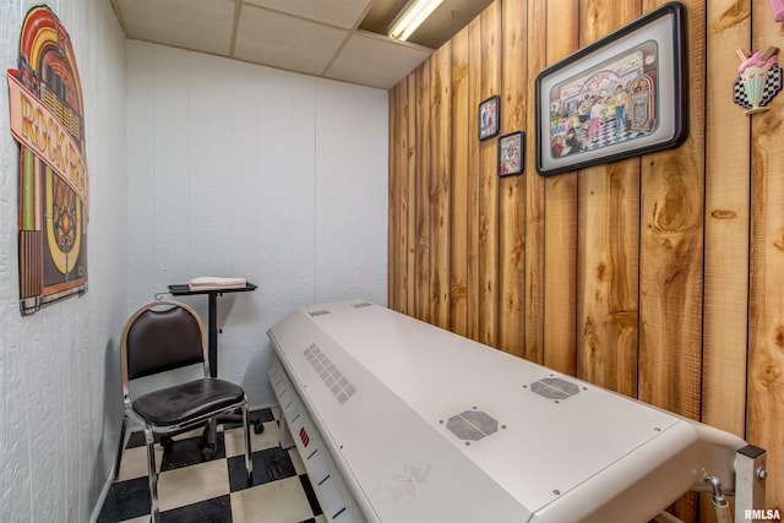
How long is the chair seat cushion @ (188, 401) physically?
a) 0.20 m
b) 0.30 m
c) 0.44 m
c) 0.44 m
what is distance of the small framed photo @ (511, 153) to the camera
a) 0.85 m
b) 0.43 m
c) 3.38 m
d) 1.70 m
d) 1.70 m
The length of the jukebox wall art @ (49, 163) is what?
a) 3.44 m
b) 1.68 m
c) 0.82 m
c) 0.82 m
